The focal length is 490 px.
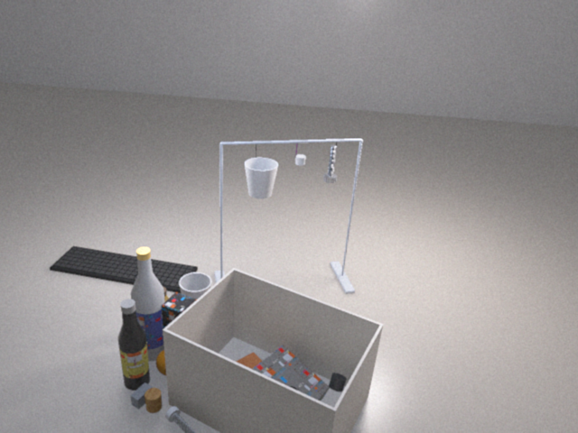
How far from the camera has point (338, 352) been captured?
113.2 cm

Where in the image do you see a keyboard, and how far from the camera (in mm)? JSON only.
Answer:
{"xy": [118, 267], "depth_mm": 1501}

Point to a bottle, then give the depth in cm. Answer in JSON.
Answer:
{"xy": [133, 348], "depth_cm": 105.6}

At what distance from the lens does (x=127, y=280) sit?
1.451 meters

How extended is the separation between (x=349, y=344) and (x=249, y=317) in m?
0.266

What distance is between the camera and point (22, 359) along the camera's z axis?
46.20 inches

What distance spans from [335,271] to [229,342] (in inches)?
17.76

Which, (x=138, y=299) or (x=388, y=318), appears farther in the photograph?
(x=388, y=318)

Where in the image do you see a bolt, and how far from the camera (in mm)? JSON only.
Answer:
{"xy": [178, 419], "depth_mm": 1031}

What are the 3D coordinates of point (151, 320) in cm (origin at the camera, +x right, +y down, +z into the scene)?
(-32.3, 24.5, 113.7)

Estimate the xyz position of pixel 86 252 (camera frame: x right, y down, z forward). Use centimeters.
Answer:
(-65.7, 11.6, 156.6)

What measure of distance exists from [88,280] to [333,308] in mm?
800

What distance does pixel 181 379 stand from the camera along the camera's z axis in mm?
1023

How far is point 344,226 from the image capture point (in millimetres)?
1850

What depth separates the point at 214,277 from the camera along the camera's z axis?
59.73 inches

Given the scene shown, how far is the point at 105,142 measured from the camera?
2462mm

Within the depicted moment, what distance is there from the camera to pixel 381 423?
108.6 cm

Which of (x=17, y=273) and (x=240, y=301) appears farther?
(x=17, y=273)

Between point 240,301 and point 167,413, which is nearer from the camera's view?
point 167,413

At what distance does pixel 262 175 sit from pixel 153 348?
50.1cm
